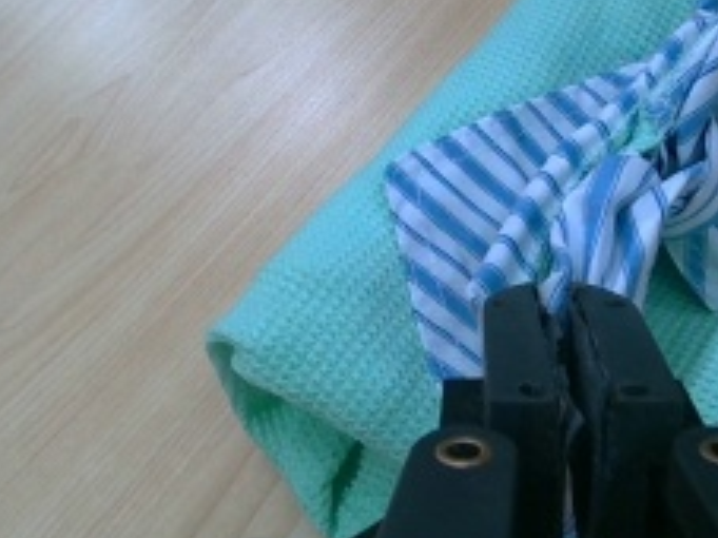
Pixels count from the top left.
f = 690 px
I need to know: is the striped cloth near (570, 200) nearer the camera than the surface at (627, 438) is? (Y/N)
N
what depth is the surface at (330, 61) at
Approx. 251 mm
What is the distance between the camera and the surface at (706, 533)?
Approx. 56 mm
How much distance separates the camera from the surface at (643, 517)?
Approx. 71 mm
Report the depth value at the surface at (406, 115).
Approx. 223 mm
the depth at the surface at (235, 30)?
Approx. 281 mm
